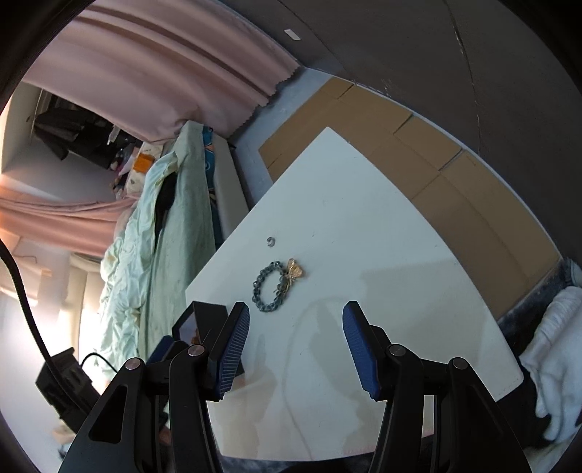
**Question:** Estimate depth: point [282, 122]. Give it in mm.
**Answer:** 1228 millimetres

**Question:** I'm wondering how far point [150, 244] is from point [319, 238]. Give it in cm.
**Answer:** 78.1 centimetres

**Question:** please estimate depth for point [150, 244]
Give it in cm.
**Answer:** 75.5 centimetres

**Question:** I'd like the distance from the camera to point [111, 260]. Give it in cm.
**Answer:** 123.3 centimetres

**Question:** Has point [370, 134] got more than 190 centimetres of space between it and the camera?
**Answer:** No

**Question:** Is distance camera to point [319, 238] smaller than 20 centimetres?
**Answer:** No

